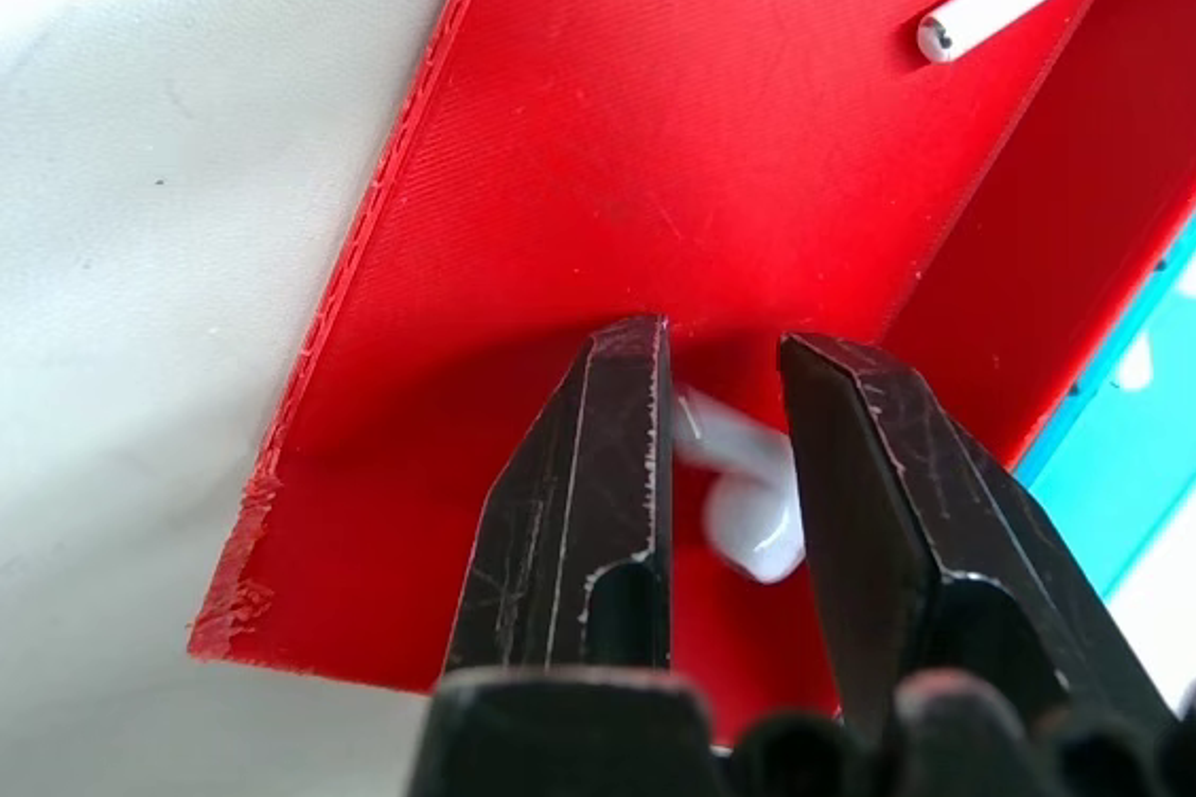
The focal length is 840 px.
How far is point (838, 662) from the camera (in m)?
0.077
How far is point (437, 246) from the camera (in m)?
0.096
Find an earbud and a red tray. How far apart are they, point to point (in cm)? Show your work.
Earbud: pixel (743, 511), depth ≈ 10.5 cm
Red tray: pixel (635, 113), depth ≈ 9.7 cm
Gap in the image plane ≈ 5.0 cm
Depth gap = 10.5 - 9.7 = 0.8 cm
Distance = √(gap in the image plane² + depth gap²) = √(5.0² + 0.8²) = 5.1 cm
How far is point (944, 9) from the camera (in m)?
0.096
